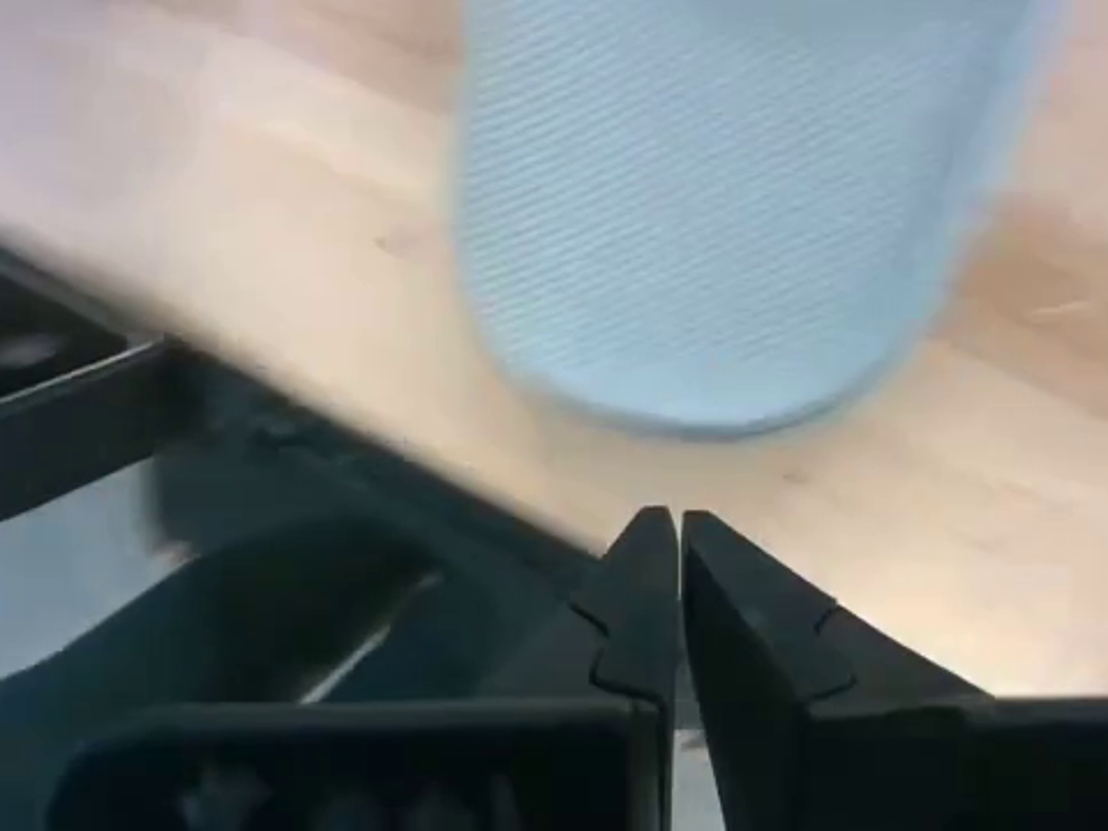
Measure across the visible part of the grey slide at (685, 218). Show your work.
True size ~ 8.7 cm
Endpoints: (460, 218), (975, 218)
Apparent size = 975 - 460 = 515 px
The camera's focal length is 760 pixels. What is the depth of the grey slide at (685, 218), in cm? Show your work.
Depth = focal length * true size / apparent size = 760 * 8.7 / 515 = 12.8 cm
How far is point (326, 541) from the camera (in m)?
0.17
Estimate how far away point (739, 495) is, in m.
0.14
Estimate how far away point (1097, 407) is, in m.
0.12
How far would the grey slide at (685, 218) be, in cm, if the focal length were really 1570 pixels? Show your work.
Depth = focal length * true size / apparent size = 1570 * 8.7 / 515 = 26.5 cm
